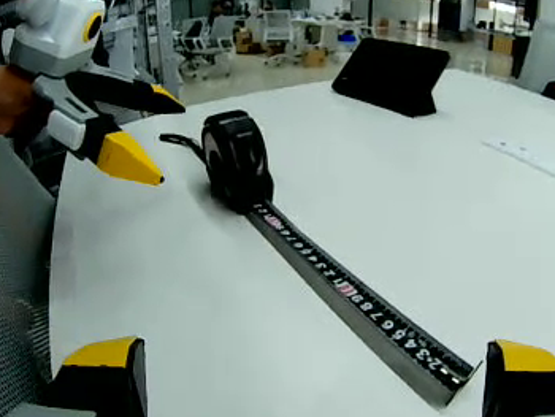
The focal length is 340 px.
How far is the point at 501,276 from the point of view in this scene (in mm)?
224

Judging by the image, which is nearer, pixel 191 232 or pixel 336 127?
pixel 191 232

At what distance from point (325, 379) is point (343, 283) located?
72mm

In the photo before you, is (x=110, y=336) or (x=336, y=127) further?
(x=336, y=127)

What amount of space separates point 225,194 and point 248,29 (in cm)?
488.8

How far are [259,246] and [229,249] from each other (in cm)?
2.5

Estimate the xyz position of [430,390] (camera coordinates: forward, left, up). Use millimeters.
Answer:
(160, -84, -108)

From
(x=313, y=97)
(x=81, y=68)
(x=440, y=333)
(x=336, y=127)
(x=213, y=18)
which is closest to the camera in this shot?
(x=440, y=333)

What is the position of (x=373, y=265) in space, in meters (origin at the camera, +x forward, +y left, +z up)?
(0.253, -0.074, -0.046)

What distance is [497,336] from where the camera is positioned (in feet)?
0.59

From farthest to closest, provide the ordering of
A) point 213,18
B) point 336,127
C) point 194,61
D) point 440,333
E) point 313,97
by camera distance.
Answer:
point 213,18 → point 194,61 → point 313,97 → point 336,127 → point 440,333

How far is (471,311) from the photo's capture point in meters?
0.20

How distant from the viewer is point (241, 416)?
0.16 meters

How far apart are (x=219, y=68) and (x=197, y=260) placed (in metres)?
4.26

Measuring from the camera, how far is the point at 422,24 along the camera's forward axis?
439.1 centimetres

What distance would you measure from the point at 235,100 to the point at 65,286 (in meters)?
0.51

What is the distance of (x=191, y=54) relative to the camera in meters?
4.18

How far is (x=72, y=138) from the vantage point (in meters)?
0.19

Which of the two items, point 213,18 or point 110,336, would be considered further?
point 213,18

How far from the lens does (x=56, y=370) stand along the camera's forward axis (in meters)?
0.18

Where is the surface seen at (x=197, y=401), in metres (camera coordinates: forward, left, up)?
(0.167, 0.048, -0.111)

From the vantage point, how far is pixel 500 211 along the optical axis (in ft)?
0.97

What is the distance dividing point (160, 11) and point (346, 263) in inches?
38.54
